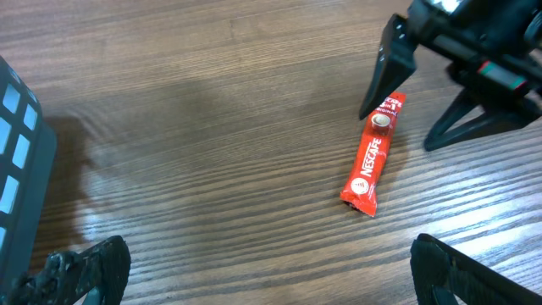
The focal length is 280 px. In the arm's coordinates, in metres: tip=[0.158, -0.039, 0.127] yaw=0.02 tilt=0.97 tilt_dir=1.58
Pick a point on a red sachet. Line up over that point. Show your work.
Red sachet: pixel (358, 194)
Where the gripper would land: (266, 282)
Error right in the image ≈ 0.079 m
Error up in the image ≈ 0.071 m
Image right, in the arm's axes = (cos(yaw), sin(yaw)) = (cos(0.02), sin(0.02)) = (1.000, 0.020)
Image up, in the arm's axes = (-sin(yaw), cos(yaw)) = (-0.020, 1.000)
Move = error right × image right + error up × image up = 0.079 × (1.000, 0.020) + 0.071 × (-0.020, 1.000) = (0.078, 0.073) m
New position = tip + move = (0.158, -0.039) + (0.078, 0.073) = (0.236, 0.034) m
Length of the move = √(0.078² + 0.073²) = 0.107 m
Lined up to begin with (within 0.02 m)? 0.107 ≥ 0.02, so no
